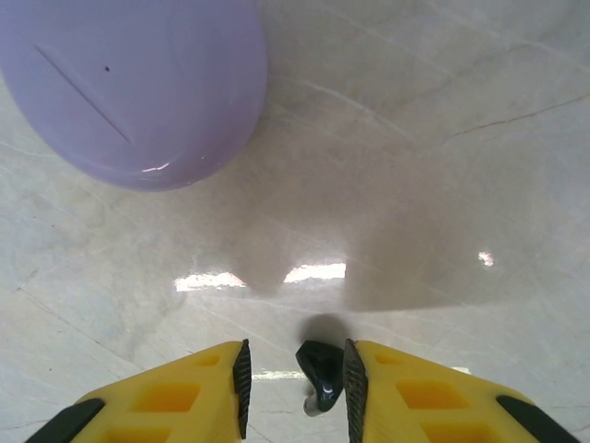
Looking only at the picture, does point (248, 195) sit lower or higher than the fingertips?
higher
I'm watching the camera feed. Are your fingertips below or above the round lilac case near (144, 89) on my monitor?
below
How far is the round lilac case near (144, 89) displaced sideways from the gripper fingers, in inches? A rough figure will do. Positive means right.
-1
